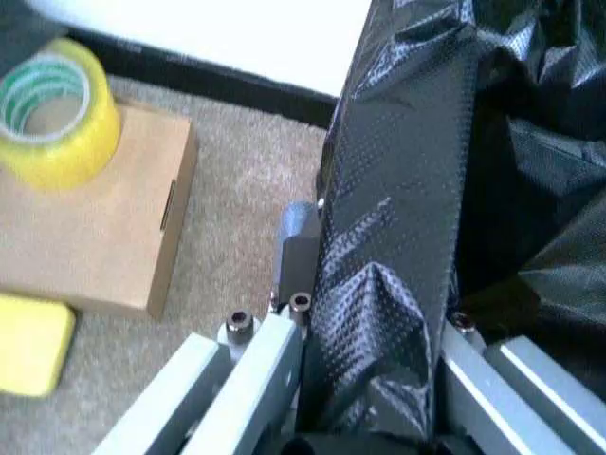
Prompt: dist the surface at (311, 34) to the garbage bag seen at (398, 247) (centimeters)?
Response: Estimated: 37.4 centimeters.

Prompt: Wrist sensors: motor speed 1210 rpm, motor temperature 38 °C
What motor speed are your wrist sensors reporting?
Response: My wrist sensors report a motor speed of 1210 rpm.

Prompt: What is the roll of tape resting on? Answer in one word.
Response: Box

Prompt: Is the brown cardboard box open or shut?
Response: Shut

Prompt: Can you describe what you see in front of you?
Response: A crinkled, shiny black plastic bag runs between my gripper's fingers and spreads out on the right. On the left, a brown cardboard box sits on a speckled grey-brown surface with a roll of yellow tape on it, and a yellow object with a rounded corner is nearby. A white area with a black edge is at the top.

